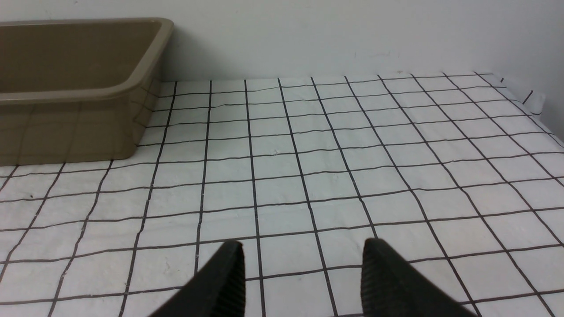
- What's the distance to the spot at (276, 82) from the camera position?
- approximately 56.9 centimeters
- What's the distance to the spot at (424, 99) from the camera position?
- approximately 51.5 centimeters
- What's the distance to the spot at (302, 97) from the camera position?
- approximately 53.0 centimeters
- What's the distance to the spot at (341, 16) from the camera position?
- approximately 53.3 centimeters
- What's the distance to the spot at (3, 293) from the camera position?
- approximately 28.2 centimeters
- What's the distance to the spot at (370, 87) from the camera position?
- approximately 54.8 centimeters
- Please estimate how far the spot at (310, 133) lies from the spot at (276, 82).
- approximately 14.7 centimeters
